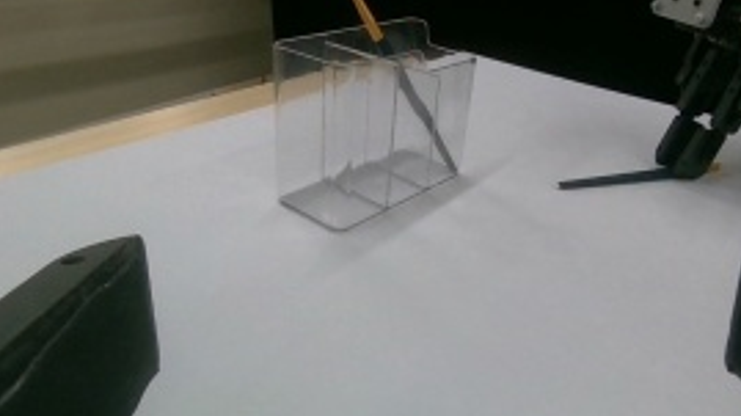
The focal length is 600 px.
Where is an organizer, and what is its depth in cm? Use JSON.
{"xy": [370, 106], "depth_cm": 32.8}
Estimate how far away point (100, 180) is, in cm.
39.3
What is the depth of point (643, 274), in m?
0.34
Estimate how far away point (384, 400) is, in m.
0.24
